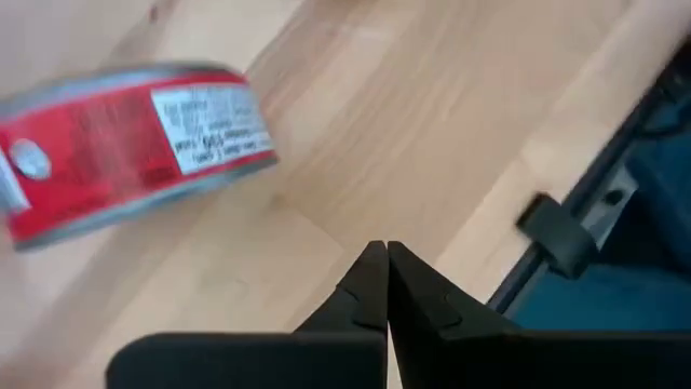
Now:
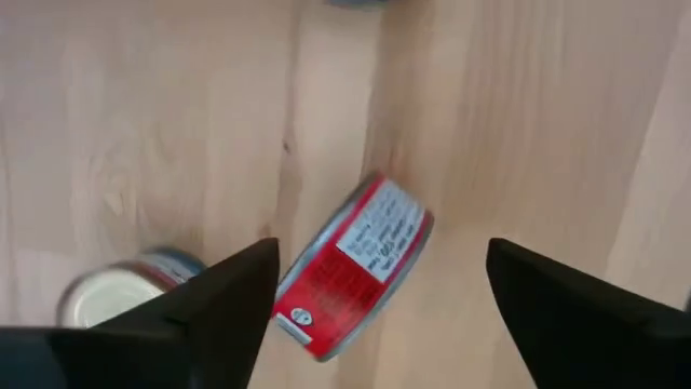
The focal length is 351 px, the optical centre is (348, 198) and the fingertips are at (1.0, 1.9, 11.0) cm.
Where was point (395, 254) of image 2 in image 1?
[218, 153]
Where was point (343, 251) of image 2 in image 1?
[156, 108]
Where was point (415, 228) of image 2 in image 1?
[255, 148]
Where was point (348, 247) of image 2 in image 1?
[164, 108]
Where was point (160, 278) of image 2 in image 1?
out of view
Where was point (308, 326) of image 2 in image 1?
[32, 179]
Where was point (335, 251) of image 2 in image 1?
[144, 99]
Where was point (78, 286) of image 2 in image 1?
out of view
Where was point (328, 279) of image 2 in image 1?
[108, 127]
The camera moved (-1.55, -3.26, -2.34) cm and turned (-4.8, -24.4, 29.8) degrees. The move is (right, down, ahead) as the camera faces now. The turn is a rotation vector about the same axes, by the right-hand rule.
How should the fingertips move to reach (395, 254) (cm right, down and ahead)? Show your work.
Match in image 1: (218, 153)
Lens distortion: small
Corrected for the turn = (218, 153) rotated by (4.8, 24.4, -29.8) degrees = (354, 157)
Shift in y = 157 - 254 = -97 px
Pixels from centre = 157 - 198 = -41 px
Depth = (focal length × move down - pixels from centre × move ahead) / shift = (351 × (-3.26) - (-41) × (-2.34)) / (-97) = (-1144.26 - 95.94) / (-97) = -1240.2 / (-97) = 12.8 cm
Right of the camera = (x - centre x) × depth / focal length = (395 - 348) × 12.8 / 351 = 1.7 cm
Down from the camera = (y - centre y) × depth / focal length = (254 - 198) × 12.8 / 351 = 2.0 cm
Offset = (right, down, depth) - fingertips = (1.7, 2.0, 12.8) - (1.0, 1.9, 11.0) = (0.7, 0.1, 1.8) cm
If I closed now, would that point be between the fingertips? no
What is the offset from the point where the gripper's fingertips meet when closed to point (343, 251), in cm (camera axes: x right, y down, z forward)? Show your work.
Match in image 1: (156, 108)
Lens distortion: small
Corrected for the turn = (156, 108) rotated by (4.8, 24.4, -29.8) degrees = (292, 151)
Shift in y = 151 - 251 = -100 px
Pixels from centre = 151 - 198 = -47 px
Depth = (focal length × move down - pixels from centre × move ahead) / shift = (351 × (-3.26) - (-47) × (-2.34)) / (-100) = (-1144.26 - 109.98) / (-100) = -1254.24 / (-100) = 12.5 cm
Right of the camera = (x - centre x) × depth / focal length = (343 - 348) × 12.5 / 351 = -0.2 cm
Down from the camera = (y - centre y) × depth / focal length = (251 - 198) × 12.5 / 351 = 1.9 cm
Offset = (right, down, depth) - fingertips = (-0.2, 1.9, 12.5) - (1.0, 1.9, 11.0) = (-1.2, 0.0, 1.5) cm
If I closed now, would that point be between the fingertips? maybe
